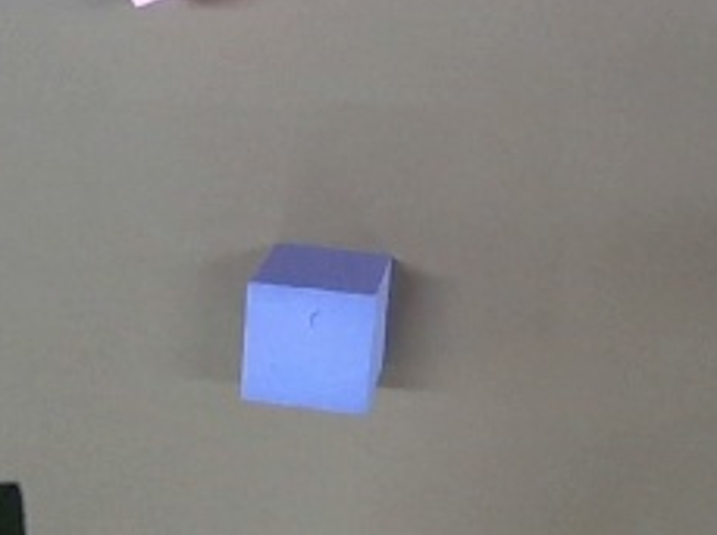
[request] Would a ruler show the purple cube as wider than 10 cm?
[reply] no
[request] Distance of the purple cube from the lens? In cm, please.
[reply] approximately 56.1 cm
